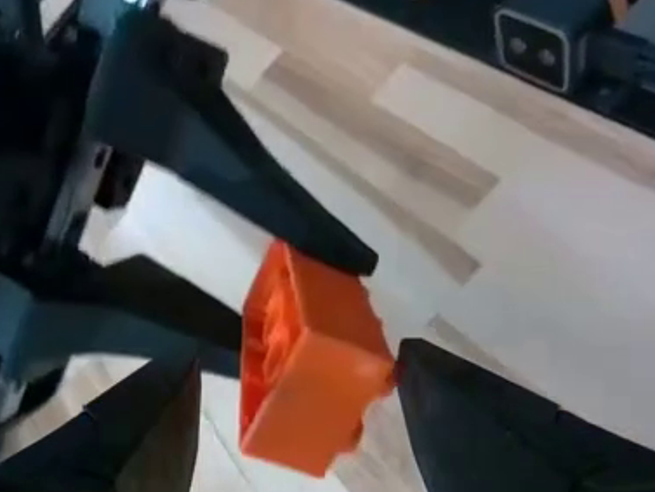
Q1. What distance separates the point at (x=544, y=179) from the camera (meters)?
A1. 0.320 meters, roughly.

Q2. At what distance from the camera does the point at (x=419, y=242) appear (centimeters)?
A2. About 33.5 centimeters.

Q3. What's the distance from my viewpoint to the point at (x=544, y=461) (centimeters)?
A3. The depth is 6.6 centimeters.

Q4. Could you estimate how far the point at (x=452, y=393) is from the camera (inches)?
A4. Around 3.4 inches.

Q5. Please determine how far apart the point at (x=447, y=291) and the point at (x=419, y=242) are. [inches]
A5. roughly 1.4 inches

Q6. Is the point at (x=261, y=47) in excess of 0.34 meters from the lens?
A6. yes

